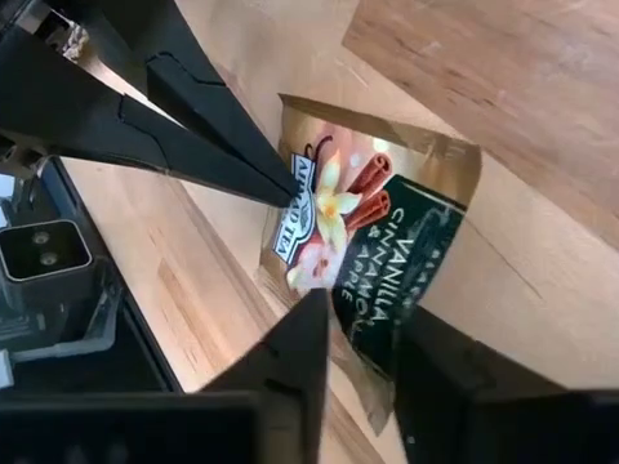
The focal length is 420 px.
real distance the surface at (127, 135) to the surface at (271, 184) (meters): 0.040
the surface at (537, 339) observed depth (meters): 0.076
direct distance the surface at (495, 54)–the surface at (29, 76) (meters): 0.099
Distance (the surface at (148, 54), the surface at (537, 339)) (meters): 0.112
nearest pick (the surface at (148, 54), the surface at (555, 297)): surface at (555, 297)
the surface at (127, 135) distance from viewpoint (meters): 0.107
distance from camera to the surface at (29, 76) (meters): 0.093
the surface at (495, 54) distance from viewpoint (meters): 0.079
